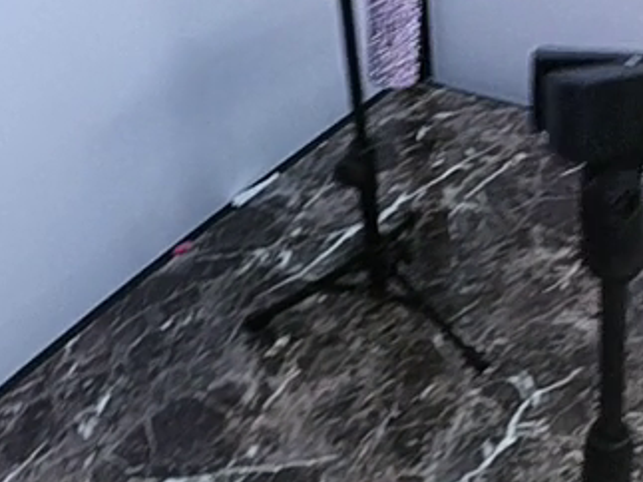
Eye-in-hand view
Q: Say which is nearer to the lens: the point at (315, 64) or the point at (488, 337).
A: the point at (488, 337)
Q: When you look at this photo, can you tell me which of the two, the point at (524, 273) or the point at (512, 190), is positioned farther away from the camera that took it?
A: the point at (512, 190)
Q: Find the distance between the point at (488, 337) and the point at (512, 190).
A: 206 mm
Q: camera to the point at (488, 395) distance pls
A: 487 mm
Q: Which sits further from the lens, the point at (188, 142) or the point at (50, 241)?
A: the point at (188, 142)
Q: For the log: distance between the point at (188, 142) and the point at (524, 273)?
A: 353 mm
Q: Determine the distance from the point at (315, 64) to the point at (488, 395).
A: 464 mm
